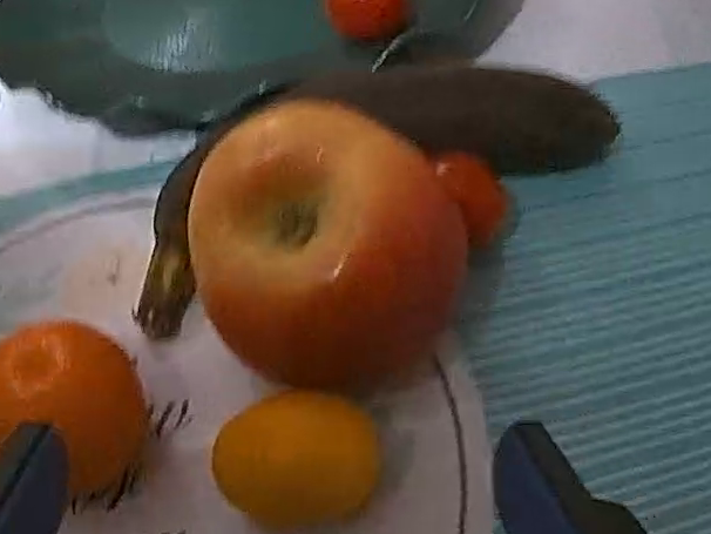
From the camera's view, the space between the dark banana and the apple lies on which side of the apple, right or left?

right

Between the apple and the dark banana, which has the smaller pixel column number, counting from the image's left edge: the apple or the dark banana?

the apple

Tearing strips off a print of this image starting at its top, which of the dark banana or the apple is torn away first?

the dark banana

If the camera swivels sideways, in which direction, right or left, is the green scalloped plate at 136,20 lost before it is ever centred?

right

